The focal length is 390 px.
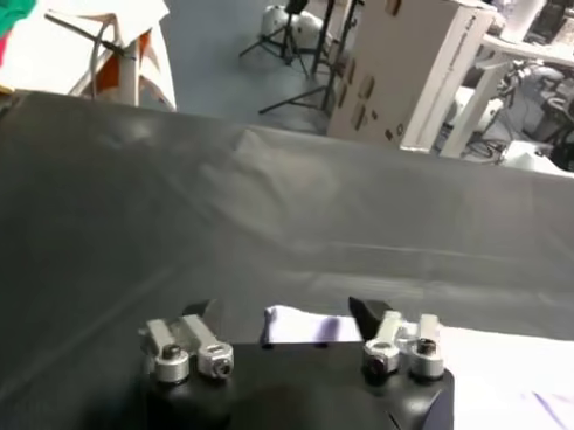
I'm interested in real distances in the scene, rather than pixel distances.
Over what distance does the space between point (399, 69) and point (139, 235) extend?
1.234 m

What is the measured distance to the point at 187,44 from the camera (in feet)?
9.758

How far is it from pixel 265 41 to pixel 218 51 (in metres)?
0.599

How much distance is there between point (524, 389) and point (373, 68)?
142.1 centimetres

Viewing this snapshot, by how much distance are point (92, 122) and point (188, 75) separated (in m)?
2.392

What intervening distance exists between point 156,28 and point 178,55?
6.810ft

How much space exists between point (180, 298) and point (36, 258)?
0.295ft

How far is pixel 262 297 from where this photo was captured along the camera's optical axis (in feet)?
0.786

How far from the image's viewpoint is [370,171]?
1.276 ft

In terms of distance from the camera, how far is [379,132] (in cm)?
139.7

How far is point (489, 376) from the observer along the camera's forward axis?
0.230 meters

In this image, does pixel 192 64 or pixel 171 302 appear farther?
pixel 192 64

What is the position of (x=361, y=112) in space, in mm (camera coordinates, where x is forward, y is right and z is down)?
(1552, 298, -410)

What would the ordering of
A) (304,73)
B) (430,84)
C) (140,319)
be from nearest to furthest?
(140,319) → (430,84) → (304,73)

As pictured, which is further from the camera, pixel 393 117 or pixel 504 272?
pixel 393 117

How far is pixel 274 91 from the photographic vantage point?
2.631m

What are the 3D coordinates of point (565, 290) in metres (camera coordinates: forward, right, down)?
(0.315, 0.224, 0.061)

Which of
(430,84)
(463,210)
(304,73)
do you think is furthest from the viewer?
(304,73)

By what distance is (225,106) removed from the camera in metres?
2.283

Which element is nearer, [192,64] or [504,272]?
[504,272]

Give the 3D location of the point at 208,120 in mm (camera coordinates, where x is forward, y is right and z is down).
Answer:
(394, -81, -97)

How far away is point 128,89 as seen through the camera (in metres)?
0.885

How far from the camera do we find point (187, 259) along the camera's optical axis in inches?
9.79
